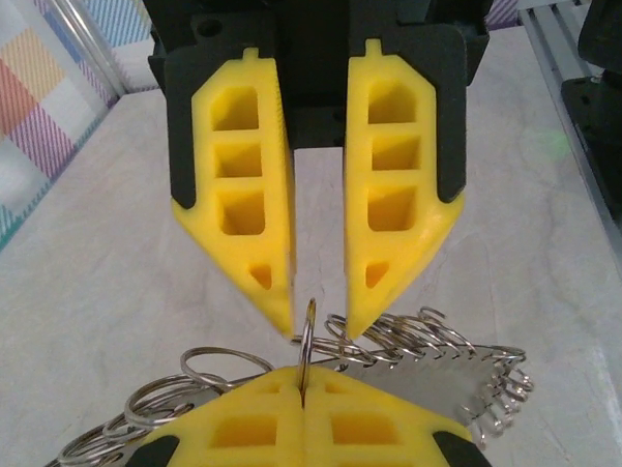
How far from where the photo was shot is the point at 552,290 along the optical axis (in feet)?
1.056

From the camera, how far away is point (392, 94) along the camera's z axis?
9.4 cm

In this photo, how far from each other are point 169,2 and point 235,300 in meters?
0.318

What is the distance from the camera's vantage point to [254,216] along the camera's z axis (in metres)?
0.098

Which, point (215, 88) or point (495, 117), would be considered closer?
point (215, 88)

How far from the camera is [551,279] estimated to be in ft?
1.076

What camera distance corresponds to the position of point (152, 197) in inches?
21.13

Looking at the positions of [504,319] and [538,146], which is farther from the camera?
[538,146]

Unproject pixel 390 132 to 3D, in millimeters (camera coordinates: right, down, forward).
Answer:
(17, -22, 90)

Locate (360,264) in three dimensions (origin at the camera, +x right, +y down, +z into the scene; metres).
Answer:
(0.011, 0.007, 0.089)

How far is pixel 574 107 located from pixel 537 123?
0.039 metres

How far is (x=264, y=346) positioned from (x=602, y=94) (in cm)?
38.2

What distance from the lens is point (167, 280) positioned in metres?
0.431

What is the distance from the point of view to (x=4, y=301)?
47.3 cm

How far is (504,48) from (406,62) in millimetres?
569

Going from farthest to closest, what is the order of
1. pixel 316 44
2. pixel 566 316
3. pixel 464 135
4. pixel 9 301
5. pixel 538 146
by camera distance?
pixel 9 301 > pixel 538 146 > pixel 566 316 > pixel 316 44 > pixel 464 135

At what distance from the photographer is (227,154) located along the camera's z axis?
3.67 inches

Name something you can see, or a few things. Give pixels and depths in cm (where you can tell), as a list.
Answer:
- pale marbled table (111, 266): 46.8 cm
- keyring (303, 349)
